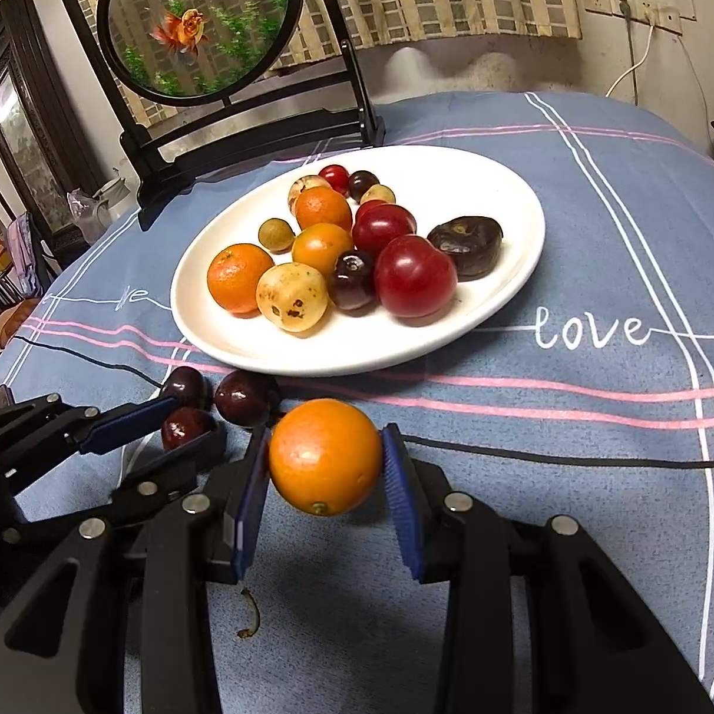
Input: Reading this photo right to left, which comes first, the dark plum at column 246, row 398 or the large red fruit at column 416, row 278?
Options: the dark plum | the large red fruit
Output: the large red fruit
Input: To help a person at the camera spot the large red fruit at column 416, row 278, should I tell them it's left or right of the dark plum?
Options: left | right
Output: right
Input: With a gradient filter shading the upper part of the frame, which of the large red fruit at column 416, row 278 or the dark plum receives heavier shading?
Options: the large red fruit | the dark plum
Output: the large red fruit
Input: Printing this photo line by line beginning at the top, would the large red fruit at column 416, row 278 start printing later than the dark plum?
Options: yes | no
Output: no
